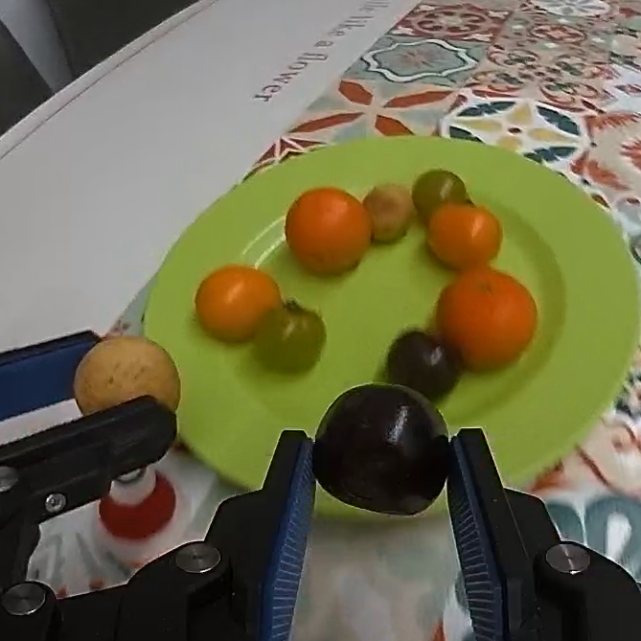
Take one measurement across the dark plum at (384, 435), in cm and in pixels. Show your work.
Real span ~ 2.7 cm
Edge pixels: (373, 513), (392, 385)
Span in the image = sqrt((392 - 373)**2 + (513 - 385)**2) = 129 px
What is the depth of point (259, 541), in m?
0.083
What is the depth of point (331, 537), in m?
0.197
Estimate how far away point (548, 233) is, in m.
0.273
